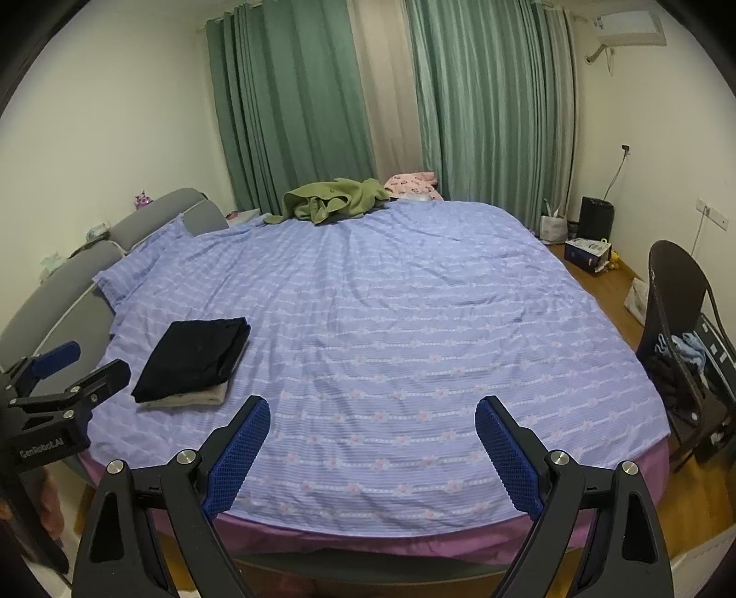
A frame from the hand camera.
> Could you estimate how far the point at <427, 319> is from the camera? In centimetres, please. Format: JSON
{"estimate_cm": 76.6}
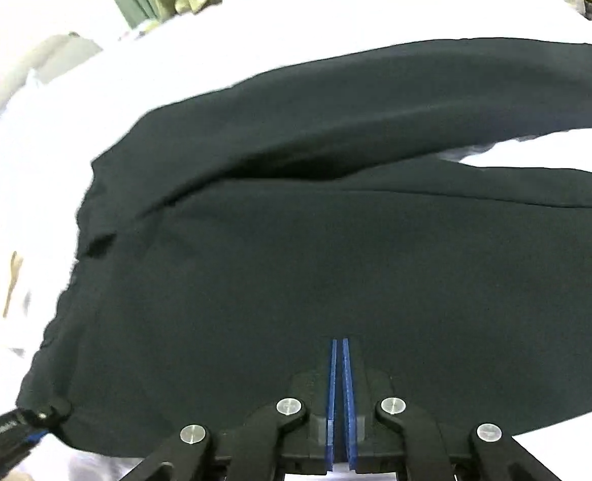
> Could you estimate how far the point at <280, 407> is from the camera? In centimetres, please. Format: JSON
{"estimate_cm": 7.6}
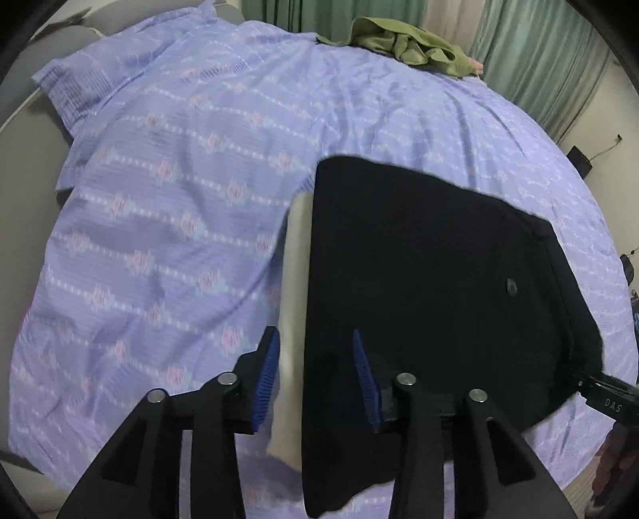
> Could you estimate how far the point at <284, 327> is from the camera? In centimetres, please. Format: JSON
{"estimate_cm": 17.7}
